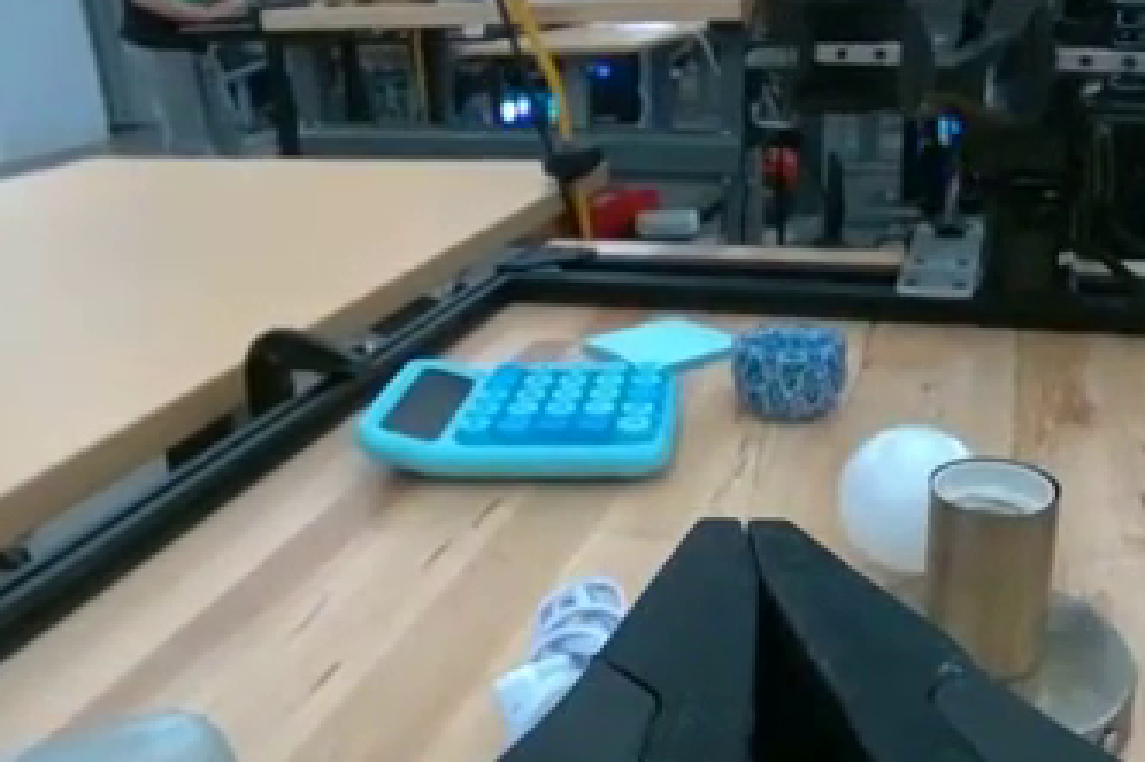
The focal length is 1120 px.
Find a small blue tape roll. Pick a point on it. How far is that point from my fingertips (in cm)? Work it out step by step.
Where the fingertips would meet: pixel (760, 574), depth ≈ 11.0 cm
Small blue tape roll: pixel (791, 356), depth ≈ 57.7 cm
Ahead = object depth - fingertip depth = 57.7 - 11.0 = 46.7 cm
Right of the fingertips ≈ 5.9 cm
Down from the fingertips ≈ -3.1 cm
Straight-line distance = sqrt(ahead^2 + right^2 + down^2) = sqrt(46.7^2 + 5.9^2 + (-3.1)^2) = 47.2 cm
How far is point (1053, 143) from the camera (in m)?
0.700
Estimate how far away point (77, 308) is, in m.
0.816
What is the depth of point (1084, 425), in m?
0.570
